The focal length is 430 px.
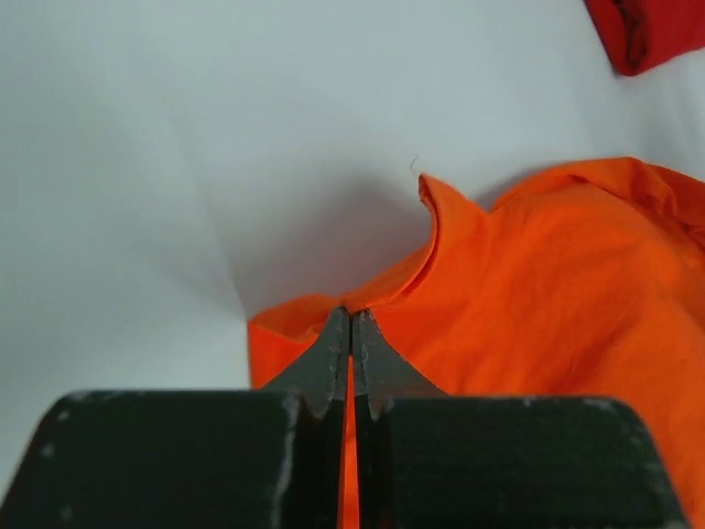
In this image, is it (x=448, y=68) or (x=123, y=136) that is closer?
(x=123, y=136)

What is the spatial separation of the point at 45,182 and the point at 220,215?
78 mm

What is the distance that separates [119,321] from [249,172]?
10.0 cm

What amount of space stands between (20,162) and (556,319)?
1.099 ft

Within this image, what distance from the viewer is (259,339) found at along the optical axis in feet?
0.723

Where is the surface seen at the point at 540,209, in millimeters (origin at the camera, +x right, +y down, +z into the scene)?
(137, -42, 314)

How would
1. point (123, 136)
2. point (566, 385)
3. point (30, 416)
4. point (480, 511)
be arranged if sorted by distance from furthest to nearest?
point (566, 385), point (123, 136), point (30, 416), point (480, 511)

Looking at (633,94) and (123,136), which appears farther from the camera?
(633,94)

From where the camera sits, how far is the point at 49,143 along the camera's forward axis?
0.639ft

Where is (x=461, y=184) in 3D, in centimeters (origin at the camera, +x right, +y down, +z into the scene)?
(7.6, -5.9, 30.4)

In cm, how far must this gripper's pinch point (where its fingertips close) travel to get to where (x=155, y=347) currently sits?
11.0

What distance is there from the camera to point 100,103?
0.207m

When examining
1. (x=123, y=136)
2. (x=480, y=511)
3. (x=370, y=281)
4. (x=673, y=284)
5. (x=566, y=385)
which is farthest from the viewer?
(x=673, y=284)

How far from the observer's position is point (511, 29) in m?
0.352

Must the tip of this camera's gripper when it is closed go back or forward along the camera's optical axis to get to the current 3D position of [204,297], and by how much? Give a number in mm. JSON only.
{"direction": "forward", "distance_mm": 68}

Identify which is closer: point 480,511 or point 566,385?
point 480,511

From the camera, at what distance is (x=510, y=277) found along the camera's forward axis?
0.305 metres

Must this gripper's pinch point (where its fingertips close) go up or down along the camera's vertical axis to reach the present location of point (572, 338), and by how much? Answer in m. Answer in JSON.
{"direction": "down", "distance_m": 0.035}

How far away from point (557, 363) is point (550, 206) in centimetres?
11.5

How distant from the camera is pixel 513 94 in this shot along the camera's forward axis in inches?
13.48

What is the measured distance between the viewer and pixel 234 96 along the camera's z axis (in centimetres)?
23.7

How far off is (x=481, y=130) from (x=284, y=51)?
15.5 centimetres

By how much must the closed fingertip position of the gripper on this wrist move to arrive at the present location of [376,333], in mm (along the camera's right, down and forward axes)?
(8, 0, -32)

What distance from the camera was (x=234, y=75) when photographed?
0.783ft

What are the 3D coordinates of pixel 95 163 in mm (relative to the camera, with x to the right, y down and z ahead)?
(-123, -49, 202)

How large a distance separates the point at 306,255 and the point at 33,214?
0.129m

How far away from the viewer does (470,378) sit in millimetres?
279
